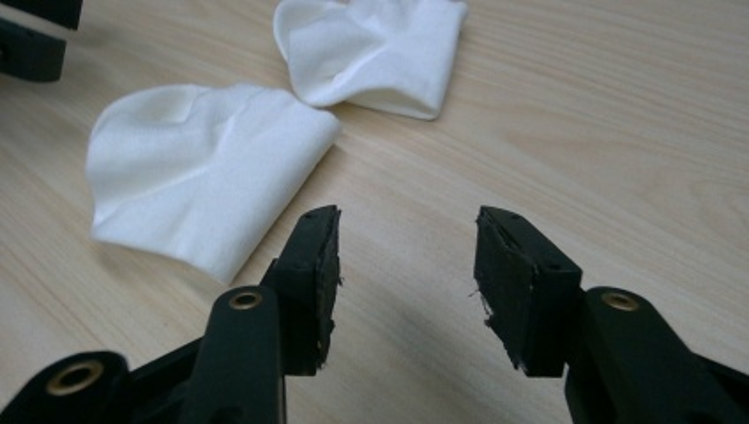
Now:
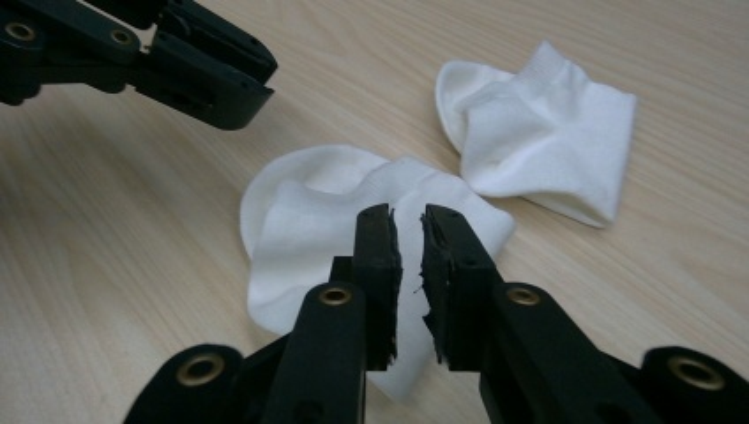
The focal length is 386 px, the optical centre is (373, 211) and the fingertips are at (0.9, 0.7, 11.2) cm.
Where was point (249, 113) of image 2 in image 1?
[58, 64]
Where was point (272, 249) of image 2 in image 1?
[102, 171]
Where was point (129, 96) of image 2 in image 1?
out of view
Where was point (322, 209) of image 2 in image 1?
[146, 129]
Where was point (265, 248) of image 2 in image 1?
[95, 170]
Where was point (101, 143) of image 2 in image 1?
out of view
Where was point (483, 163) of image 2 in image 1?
[316, 79]
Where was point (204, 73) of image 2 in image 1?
out of view
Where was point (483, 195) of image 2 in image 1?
[314, 106]
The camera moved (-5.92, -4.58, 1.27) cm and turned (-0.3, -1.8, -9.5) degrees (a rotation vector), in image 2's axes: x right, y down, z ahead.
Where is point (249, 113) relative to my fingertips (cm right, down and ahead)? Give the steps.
Match in image 1: (58, 64)
Lens distortion: small
Corrected for the turn = (58, 64) rotated by (0.3, 1.8, 9.5) degrees = (105, 17)
Disparity in x = 105 - 249 = -144 px
Pixels from centre = 105 - 373 = -268 px
Depth = (focal length * move right - pixels from centre * move ahead) / disparity = (386 * (-5.92) - (-268) * 1.27) / (-144) = (-2285.12 - (-340.36)) / (-144) = -1944.76 / (-144) = 13.5 cm
Right of the camera = (x - centre x) * depth / focal length = (249 - 373) * 13.5 / 386 = -4.3 cm
Down from the camera = (y - centre y) * depth / focal length = (113 - 211) * 13.5 / 386 = -3.4 cm
Offset = (right, down, depth) - fingertips = (-4.3, -3.4, 13.5) - (0.9, 0.7, 11.2) = (-5.2, -4.1, 2.3) cm
Between the fingers? no
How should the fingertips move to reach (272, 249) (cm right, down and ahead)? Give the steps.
Match in image 1: (102, 171)
Lens distortion: small
Corrected for the turn = (102, 171) rotated by (0.3, 1.8, 9.5) degrees = (130, 127)
Disparity in x = 130 - 272 = -142 px
Pixels from centre = 130 - 373 = -243 px
Depth = (focal length * move right - pixels from centre * move ahead) / disparity = (386 * (-5.92) - (-243) * 1.27) / (-142) = (-2285.12 - (-308.61)) / (-142) = -1976.51 / (-142) = 13.9 cm
Right of the camera = (x - centre x) * depth / focal length = (272 - 373) * 13.9 / 386 = -3.6 cm
Down from the camera = (y - centre y) * depth / focal length = (249 - 211) * 13.9 / 386 = 1.4 cm
Offset = (right, down, depth) - fingertips = (-3.6, 1.4, 13.9) - (0.9, 0.7, 11.2) = (-4.5, 0.7, 2.7) cm
Between the fingers? no
